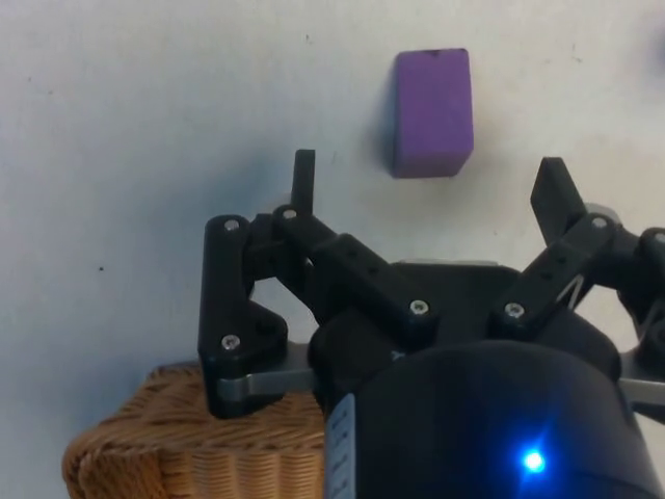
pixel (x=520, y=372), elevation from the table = 0.175 metres
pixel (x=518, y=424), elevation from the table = 0.187 metres
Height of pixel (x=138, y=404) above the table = 0.037 metres
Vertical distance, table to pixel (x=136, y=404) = 0.036 metres
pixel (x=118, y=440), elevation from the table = 0.068 metres
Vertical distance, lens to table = 0.251 metres
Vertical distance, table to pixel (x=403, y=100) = 0.017 metres
